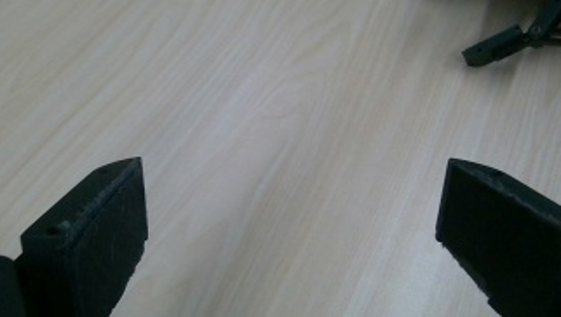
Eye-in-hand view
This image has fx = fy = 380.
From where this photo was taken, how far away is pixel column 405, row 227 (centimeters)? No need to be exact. 25 cm.
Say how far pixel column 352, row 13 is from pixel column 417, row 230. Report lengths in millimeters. 192 mm.
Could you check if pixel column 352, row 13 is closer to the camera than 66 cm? Yes.
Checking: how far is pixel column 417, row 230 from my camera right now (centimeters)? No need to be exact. 25 cm.
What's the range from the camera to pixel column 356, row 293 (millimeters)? 231 mm.
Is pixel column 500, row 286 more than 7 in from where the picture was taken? No.
